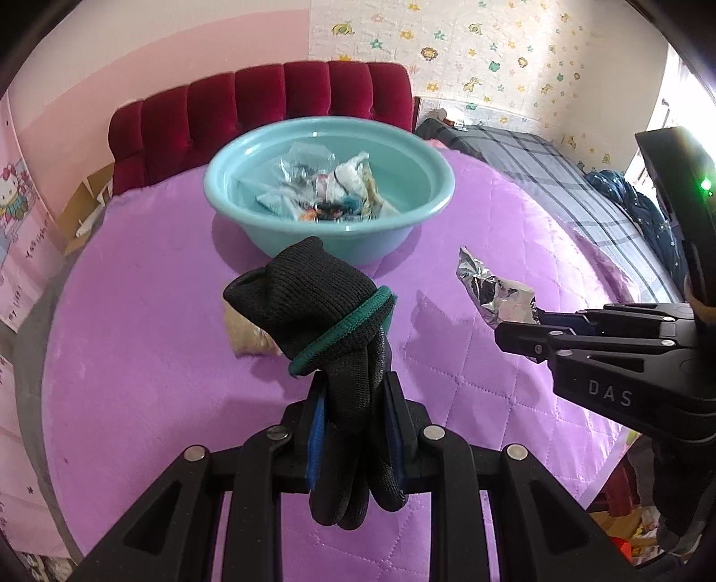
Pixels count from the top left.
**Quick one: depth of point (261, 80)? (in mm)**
701 millimeters

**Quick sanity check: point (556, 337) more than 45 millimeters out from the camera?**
yes

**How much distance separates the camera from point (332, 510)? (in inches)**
3.8 inches

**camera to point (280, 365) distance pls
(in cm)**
23.1 centimeters

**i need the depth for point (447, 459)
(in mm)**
66 millimeters

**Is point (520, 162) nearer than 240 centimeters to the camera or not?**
yes

